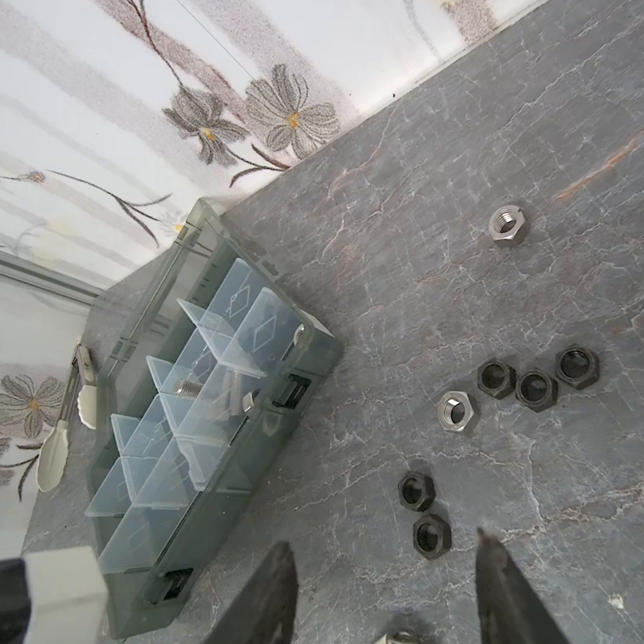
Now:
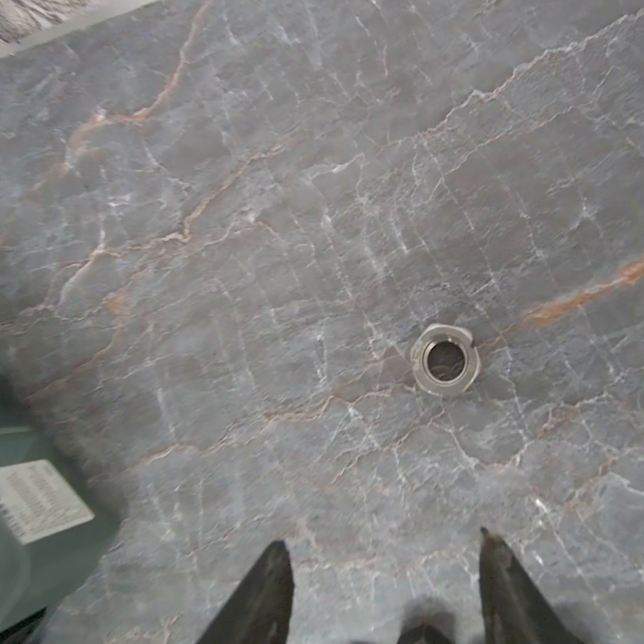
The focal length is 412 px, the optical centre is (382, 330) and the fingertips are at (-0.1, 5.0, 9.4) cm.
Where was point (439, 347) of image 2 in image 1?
[507, 225]
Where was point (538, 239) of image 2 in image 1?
[559, 160]
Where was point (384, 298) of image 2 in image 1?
[478, 211]
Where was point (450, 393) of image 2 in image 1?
[511, 245]
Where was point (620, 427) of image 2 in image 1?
[608, 237]
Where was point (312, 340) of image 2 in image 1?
[442, 240]
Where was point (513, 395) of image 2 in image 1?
[547, 237]
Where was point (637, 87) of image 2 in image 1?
[612, 74]
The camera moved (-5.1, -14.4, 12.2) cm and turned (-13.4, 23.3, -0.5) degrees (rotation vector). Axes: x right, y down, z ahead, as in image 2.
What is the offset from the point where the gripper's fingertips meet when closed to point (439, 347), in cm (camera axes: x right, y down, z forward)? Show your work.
Match in image 1: (507, 225)
Lens distortion: small
With the camera's turn undone = (507, 225) rotated by (13.4, -23.3, 0.5) degrees = (340, 120)
Disparity in y = 120 − 347 = -227 px
Pixels from centre = 120 − 330 = -210 px
Depth = (focal length × move down − pixels from centre × move ahead) ÷ disparity = (412 × (-14.4) − (-210) × 12.2) ÷ (-227) = (-5932.8 − (-2562)) ÷ (-227) = -3370.8 ÷ (-227) = 14.8 cm
Right of the camera = (x − centre x) × depth ÷ focal length = (439 − 382) × 14.8 ÷ 412 = 2.0 cm
Down from the camera = (y − centre y) × depth ÷ focal length = (347 − 330) × 14.8 ÷ 412 = 0.6 cm
From the fingertips = (right, down, depth) − fingertips = (2.0, 0.6, 14.8) − (-0.1, 5.0, 9.4) = (2.1, -4.4, 5.4) cm
Is that point where the fingertips would close? no
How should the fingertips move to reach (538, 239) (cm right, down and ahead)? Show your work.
Match in image 1: (559, 160)
Lens distortion: small, but non-square pixels can throw off triangulation
Depth ≈ 15.4 cm
Right of the camera ≈ 5.8 cm
Down from the camera ≈ -3.2 cm
From the fingertips = (right, down, depth) − fingertips = (5.8, -3.2, 15.4) − (-0.1, 5.0, 9.4) = (5.9, -8.2, 6.0) cm
Is that point where the fingertips would close? no
